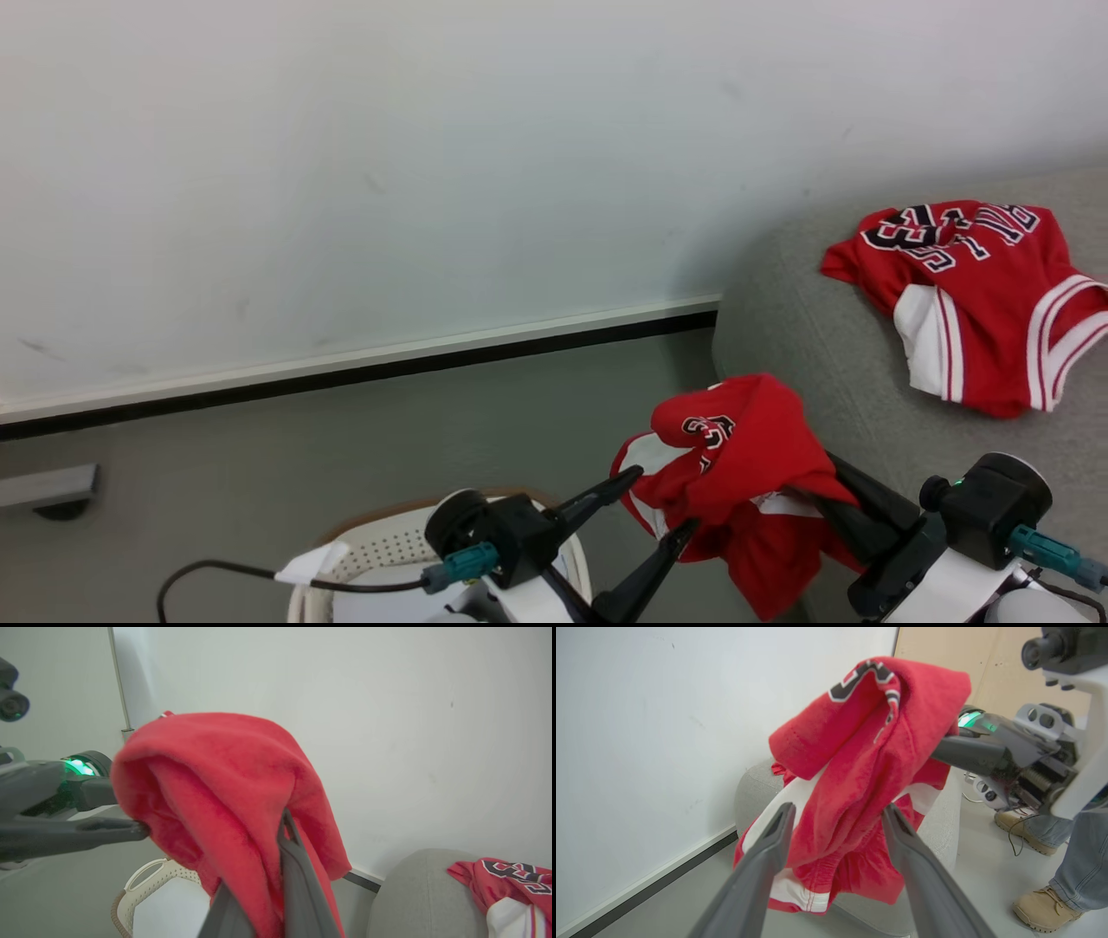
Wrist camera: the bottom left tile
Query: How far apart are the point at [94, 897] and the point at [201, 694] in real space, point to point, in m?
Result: 0.739 meters
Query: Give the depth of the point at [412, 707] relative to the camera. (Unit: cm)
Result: 46.0 centimeters.
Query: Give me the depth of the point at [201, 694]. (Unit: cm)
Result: Roughly 74.0 centimeters.
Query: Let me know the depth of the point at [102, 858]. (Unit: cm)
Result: That's 74.6 centimeters.
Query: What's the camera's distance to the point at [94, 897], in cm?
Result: Maybe 61.2 centimeters.
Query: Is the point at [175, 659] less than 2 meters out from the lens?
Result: Yes
